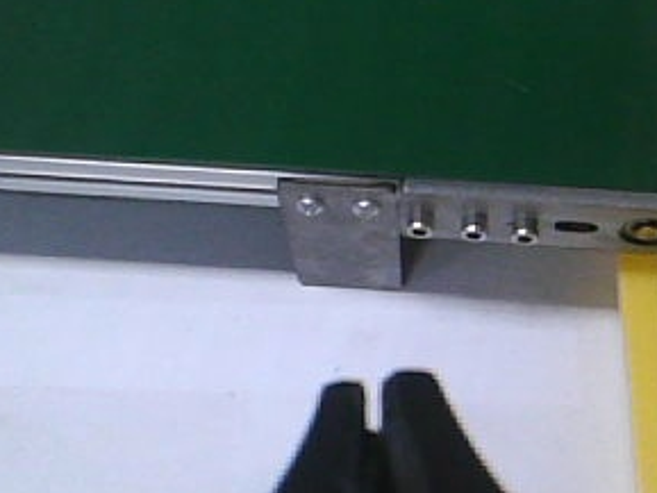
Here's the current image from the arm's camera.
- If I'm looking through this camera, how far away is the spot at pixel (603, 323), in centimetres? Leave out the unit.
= 35.3
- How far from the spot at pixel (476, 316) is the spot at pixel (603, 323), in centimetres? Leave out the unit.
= 4.0
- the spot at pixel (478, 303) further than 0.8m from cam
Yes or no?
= No
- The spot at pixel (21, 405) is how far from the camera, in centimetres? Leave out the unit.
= 35.4
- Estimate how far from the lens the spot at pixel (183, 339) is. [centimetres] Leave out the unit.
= 35.9
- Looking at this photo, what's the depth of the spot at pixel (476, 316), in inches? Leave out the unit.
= 14.0
